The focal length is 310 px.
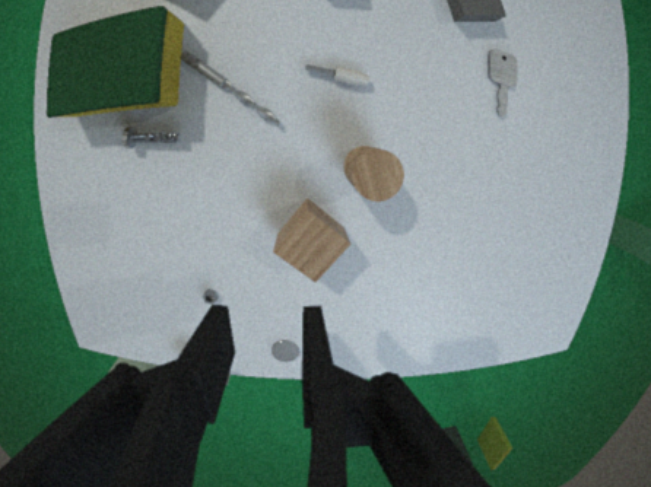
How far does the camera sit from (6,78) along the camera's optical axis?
0.708 metres

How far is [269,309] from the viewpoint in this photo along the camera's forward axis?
217 millimetres

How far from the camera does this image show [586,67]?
0.163 meters

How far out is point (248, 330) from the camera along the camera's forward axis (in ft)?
0.732

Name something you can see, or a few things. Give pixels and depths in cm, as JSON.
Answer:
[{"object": "cylinder", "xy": [374, 172], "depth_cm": 15.0}, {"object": "plug", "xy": [342, 75], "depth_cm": 15.7}, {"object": "coin", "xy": [285, 350], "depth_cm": 22.9}, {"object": "nut", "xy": [207, 299], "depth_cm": 20.8}, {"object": "sponge", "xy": [116, 64], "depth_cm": 12.1}, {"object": "cube", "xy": [311, 241], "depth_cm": 16.8}]

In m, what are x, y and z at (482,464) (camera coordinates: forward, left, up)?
(1.867, -1.314, -1.835)

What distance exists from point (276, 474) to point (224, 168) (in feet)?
7.226

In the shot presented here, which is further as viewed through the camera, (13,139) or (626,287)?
(626,287)

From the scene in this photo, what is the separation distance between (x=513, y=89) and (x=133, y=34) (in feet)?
0.800

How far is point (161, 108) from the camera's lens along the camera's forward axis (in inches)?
6.41

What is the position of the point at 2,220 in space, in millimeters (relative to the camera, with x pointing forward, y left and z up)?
(944, 1649, 91)

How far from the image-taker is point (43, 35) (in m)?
0.126

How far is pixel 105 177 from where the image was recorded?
0.174 m

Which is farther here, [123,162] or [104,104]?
[123,162]

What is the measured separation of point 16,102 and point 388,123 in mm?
1626

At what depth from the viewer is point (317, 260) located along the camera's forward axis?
0.564 ft

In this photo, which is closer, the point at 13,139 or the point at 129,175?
the point at 129,175

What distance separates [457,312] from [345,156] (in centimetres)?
15.2
